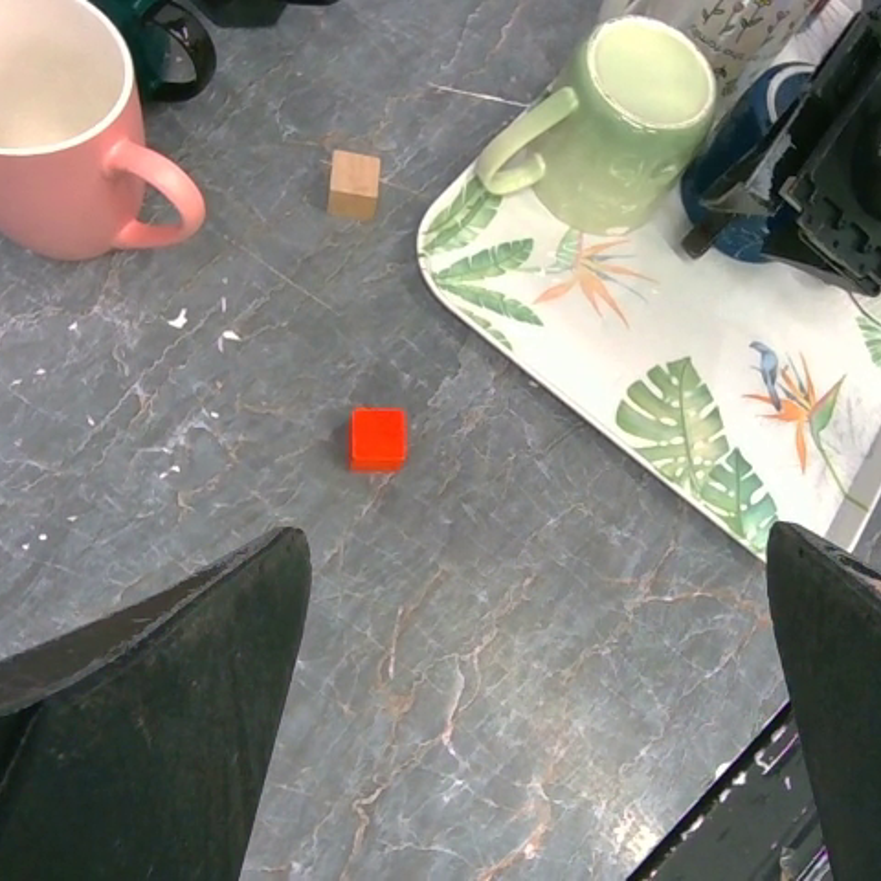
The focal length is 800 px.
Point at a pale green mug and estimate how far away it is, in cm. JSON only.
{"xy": [610, 136], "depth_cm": 40.3}
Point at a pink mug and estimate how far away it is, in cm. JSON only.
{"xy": [4, 72], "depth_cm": 33.1}
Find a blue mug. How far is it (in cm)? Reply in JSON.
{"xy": [729, 151], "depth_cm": 45.1}
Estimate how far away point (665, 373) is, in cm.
46.3
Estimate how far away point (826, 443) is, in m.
0.485
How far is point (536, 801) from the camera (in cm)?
37.8
